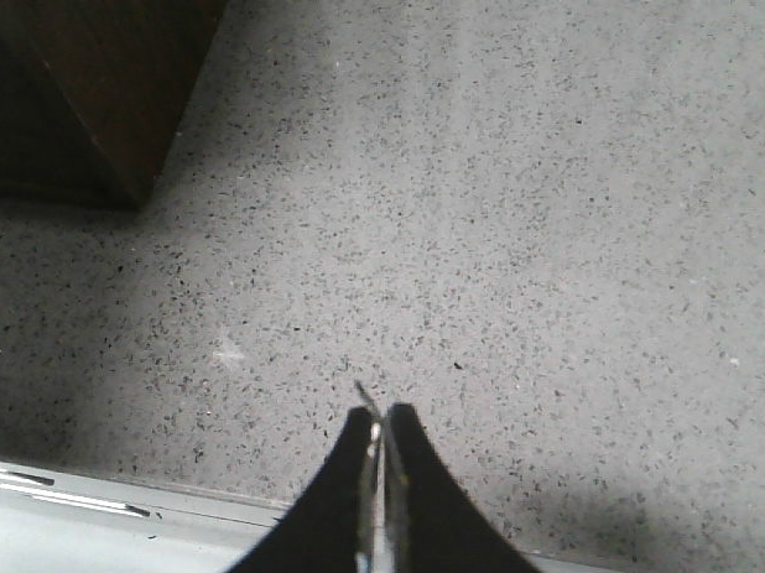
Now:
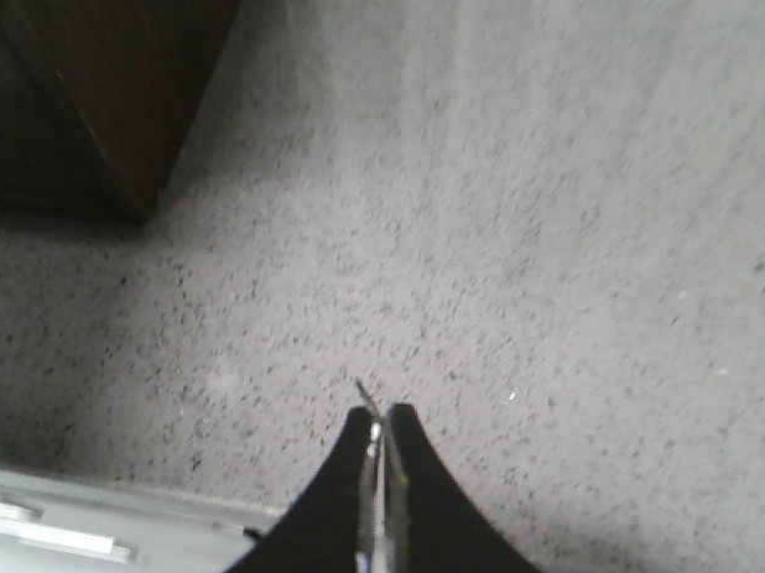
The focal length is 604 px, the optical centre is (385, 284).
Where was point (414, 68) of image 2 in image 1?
[416, 47]
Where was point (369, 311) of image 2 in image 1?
[371, 299]
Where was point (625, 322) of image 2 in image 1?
[634, 310]
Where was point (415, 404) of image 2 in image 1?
[417, 399]
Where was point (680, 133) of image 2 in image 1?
[691, 113]
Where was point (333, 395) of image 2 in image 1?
[336, 386]
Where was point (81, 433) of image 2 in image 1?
[80, 426]
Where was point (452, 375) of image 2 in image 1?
[456, 366]
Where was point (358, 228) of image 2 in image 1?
[360, 214]
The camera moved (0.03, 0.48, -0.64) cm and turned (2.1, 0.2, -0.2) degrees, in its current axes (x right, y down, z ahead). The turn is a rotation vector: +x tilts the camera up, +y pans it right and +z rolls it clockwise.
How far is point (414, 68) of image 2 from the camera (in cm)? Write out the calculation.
Same point in image 1: (416, 47)
Lens distortion: small
Corrected for the turn = (416, 47) rotated by (-2.1, -0.2, 0.2) degrees = (414, 72)
Shift in y = 72 - 68 = 4 px, too small to triangulate
Depth ≈ 36.5 cm
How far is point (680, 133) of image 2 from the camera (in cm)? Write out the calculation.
Same point in image 1: (691, 113)
Lens distortion: small
Corrected for the turn = (691, 113) rotated by (-2.1, -0.2, 0.2) degrees = (686, 138)
Shift in x = 686 - 680 = 6 px, too small to triangulate
Depth ≈ 33.2 cm
